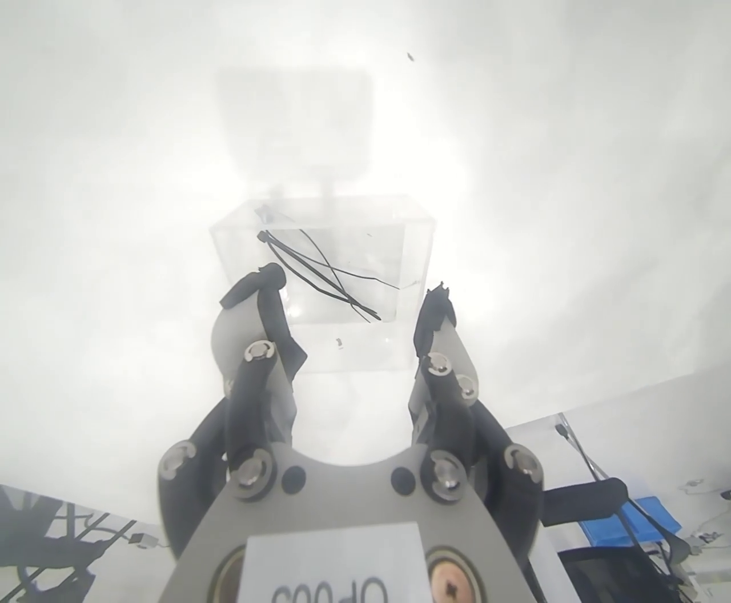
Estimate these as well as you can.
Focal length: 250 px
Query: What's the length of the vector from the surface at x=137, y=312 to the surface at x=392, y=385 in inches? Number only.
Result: 8.2
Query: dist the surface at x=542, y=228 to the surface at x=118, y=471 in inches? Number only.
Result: 19.0
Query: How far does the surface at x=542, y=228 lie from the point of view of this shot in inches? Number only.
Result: 6.1
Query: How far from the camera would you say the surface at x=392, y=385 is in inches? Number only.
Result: 9.1
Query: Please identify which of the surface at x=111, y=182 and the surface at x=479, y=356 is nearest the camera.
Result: surface at x=111, y=182
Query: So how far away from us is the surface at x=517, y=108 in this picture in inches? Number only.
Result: 4.7
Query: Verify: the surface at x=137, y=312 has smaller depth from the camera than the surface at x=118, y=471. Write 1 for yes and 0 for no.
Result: 1
